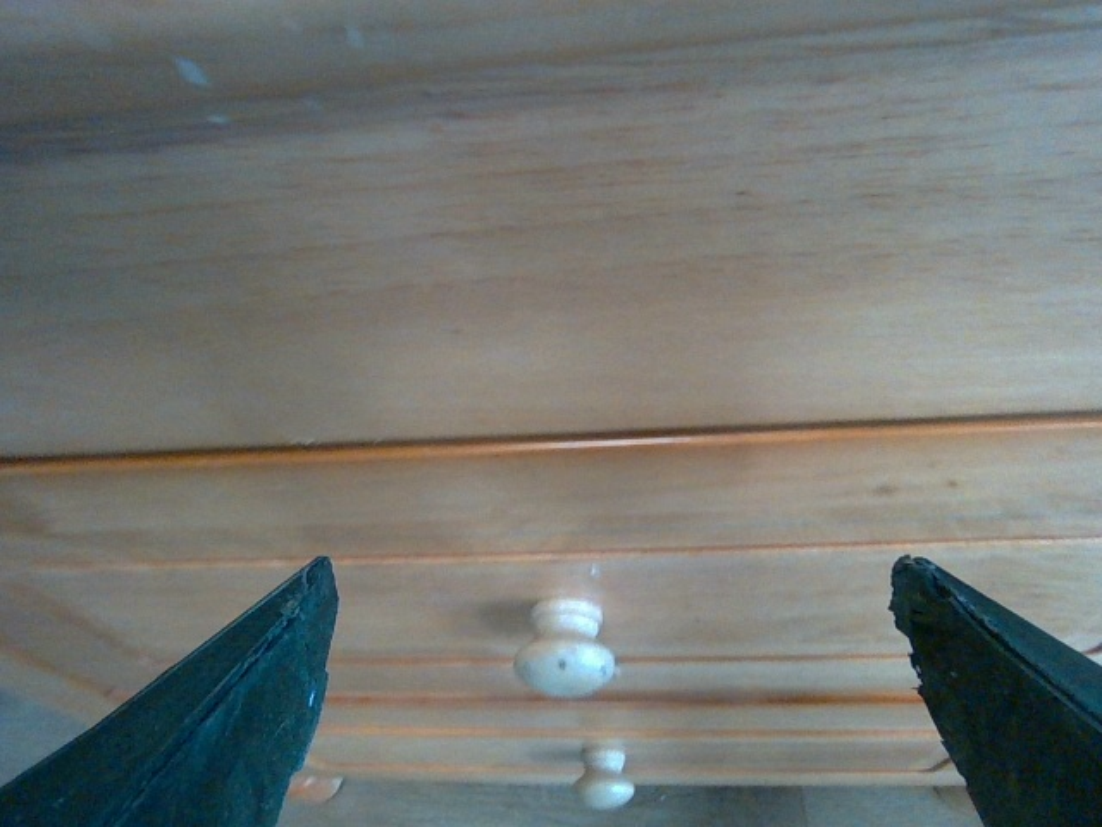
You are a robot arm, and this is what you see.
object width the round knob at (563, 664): 2.0 centimetres.
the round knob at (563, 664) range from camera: 16.2 centimetres.
